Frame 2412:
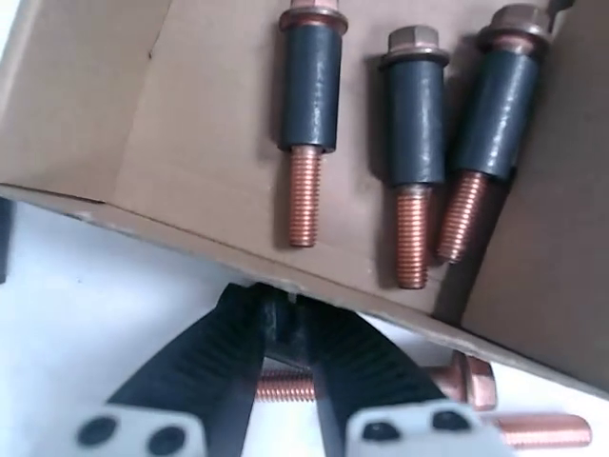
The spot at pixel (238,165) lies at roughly 0.139 m from the camera.
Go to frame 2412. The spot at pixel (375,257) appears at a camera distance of 0.136 m.
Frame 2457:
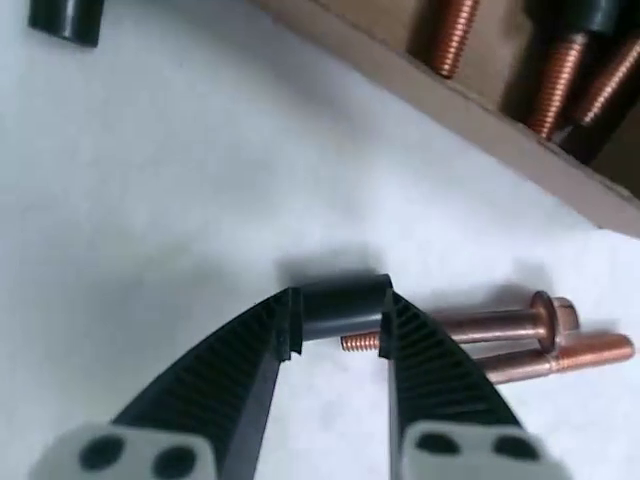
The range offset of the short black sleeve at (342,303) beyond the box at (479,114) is 0.033 m.
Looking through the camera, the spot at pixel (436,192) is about 0.141 m away.
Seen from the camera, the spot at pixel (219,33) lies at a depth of 0.132 m.
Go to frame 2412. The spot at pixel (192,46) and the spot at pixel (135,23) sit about 0.018 m from each other.
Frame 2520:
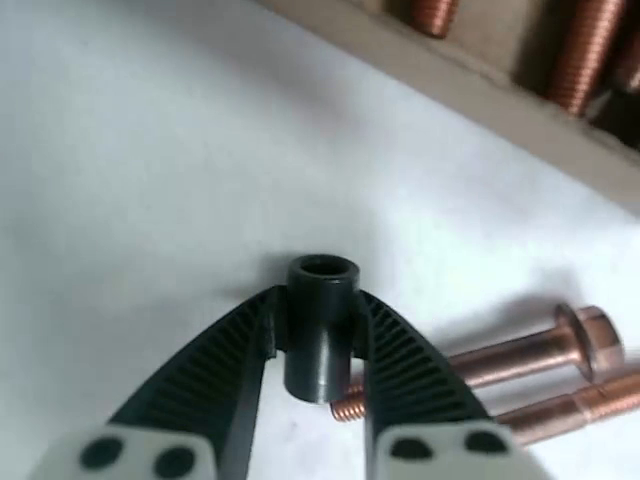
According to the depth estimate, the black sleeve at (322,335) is 0.120 m from the camera.
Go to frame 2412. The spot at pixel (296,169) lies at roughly 0.129 m from the camera.
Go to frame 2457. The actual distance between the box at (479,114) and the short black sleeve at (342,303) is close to 0.066 m.
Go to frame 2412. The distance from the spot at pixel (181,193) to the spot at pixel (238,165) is 0.021 m.
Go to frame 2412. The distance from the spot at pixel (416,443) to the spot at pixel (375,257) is 0.069 m.
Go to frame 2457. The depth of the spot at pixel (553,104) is 0.127 m.
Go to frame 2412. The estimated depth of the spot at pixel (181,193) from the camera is 0.139 m.
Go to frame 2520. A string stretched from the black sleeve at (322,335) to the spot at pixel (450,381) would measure 0.037 m.
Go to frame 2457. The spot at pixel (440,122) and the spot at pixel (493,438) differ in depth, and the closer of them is the spot at pixel (493,438).
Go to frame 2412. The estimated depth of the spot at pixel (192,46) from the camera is 0.141 m.
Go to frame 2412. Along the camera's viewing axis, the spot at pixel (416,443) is 0.072 m out.
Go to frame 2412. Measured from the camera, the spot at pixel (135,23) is 0.131 m away.
